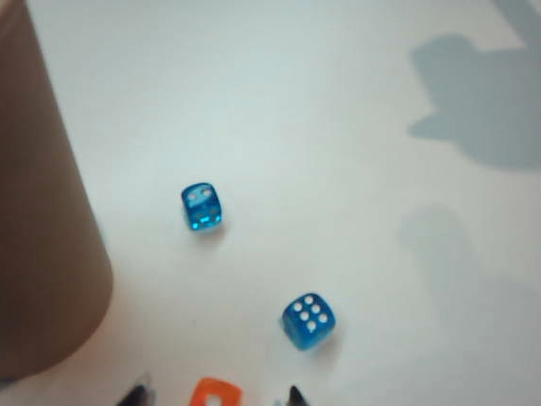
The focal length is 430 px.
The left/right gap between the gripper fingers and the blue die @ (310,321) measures 2.3 cm right.
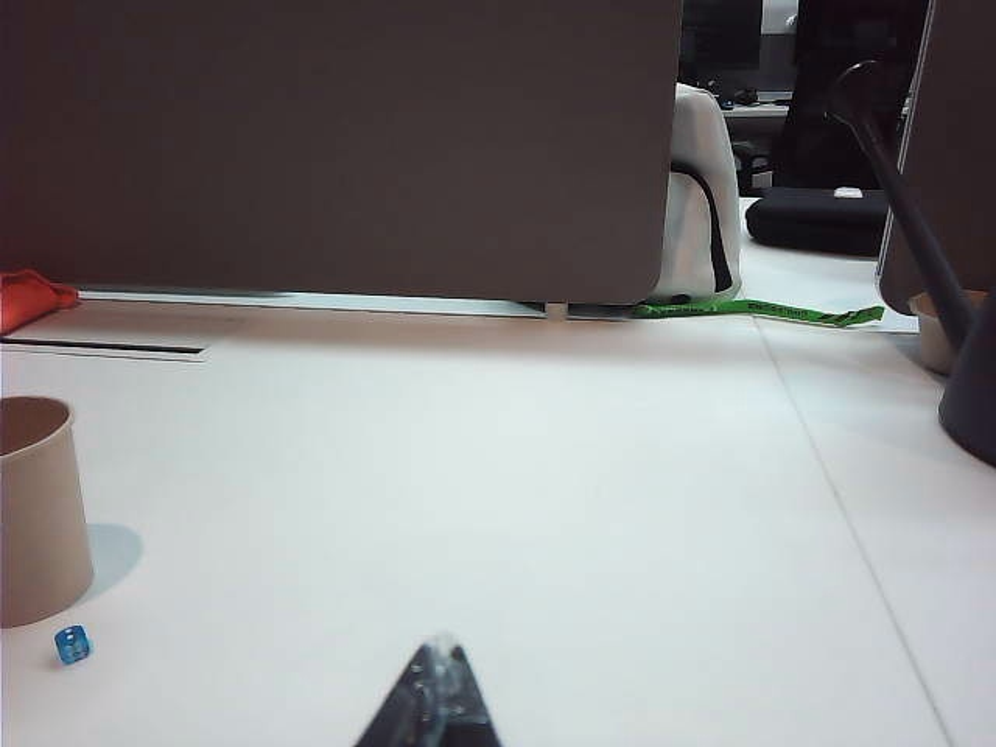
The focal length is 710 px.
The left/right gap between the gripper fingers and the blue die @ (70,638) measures 18.9 cm left.
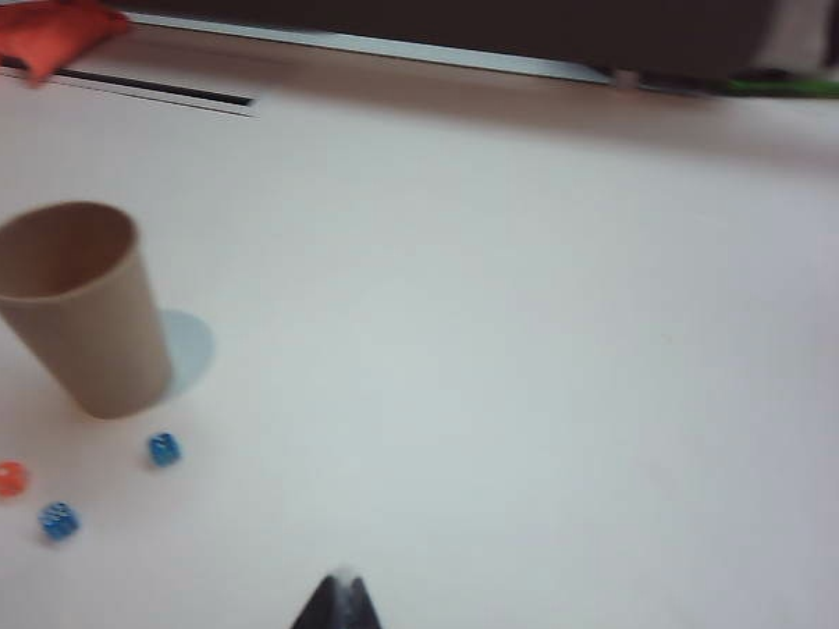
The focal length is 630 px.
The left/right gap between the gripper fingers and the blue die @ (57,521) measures 14.7 cm left.
